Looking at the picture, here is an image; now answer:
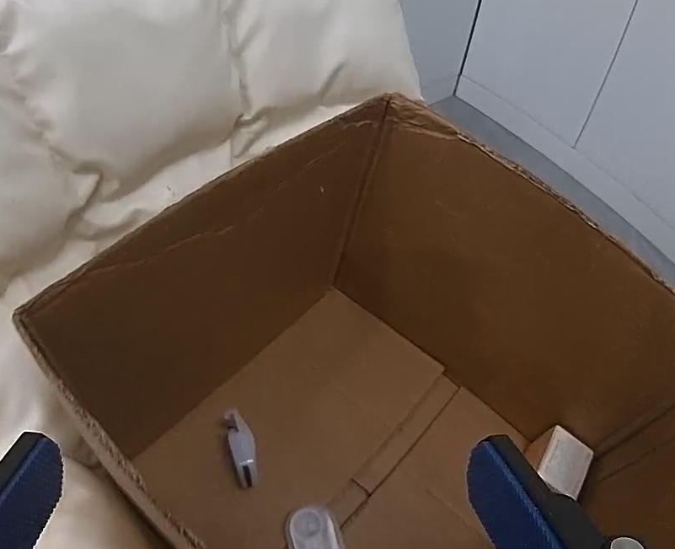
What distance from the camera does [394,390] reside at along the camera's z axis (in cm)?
42.8

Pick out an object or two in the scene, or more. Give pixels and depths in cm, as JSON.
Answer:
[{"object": "cardboard box", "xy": [183, 308], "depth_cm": 28.9}, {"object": "cream padded armchair", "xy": [65, 122], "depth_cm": 28.8}]

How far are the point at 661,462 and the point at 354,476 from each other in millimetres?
229

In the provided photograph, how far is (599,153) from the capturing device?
1.29 meters

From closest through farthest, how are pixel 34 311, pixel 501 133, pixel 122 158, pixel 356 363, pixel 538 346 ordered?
pixel 34 311
pixel 122 158
pixel 538 346
pixel 356 363
pixel 501 133

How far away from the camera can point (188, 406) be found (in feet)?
1.25

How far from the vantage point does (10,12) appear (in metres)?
0.24

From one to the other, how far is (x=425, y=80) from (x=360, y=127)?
1.20 metres

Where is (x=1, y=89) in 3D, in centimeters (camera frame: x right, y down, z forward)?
(-19.7, -11.5, 24.8)

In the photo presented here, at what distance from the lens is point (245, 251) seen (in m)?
0.32

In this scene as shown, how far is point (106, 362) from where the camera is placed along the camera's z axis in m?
0.25

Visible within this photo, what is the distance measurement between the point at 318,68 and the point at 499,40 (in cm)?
118.6

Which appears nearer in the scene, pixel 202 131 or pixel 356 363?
pixel 202 131

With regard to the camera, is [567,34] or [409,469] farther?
[567,34]

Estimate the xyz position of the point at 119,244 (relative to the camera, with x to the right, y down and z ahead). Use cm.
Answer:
(-9.4, -1.3, 21.1)

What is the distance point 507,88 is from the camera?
1417 millimetres

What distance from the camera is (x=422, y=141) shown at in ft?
1.11

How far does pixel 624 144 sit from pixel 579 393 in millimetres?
1139
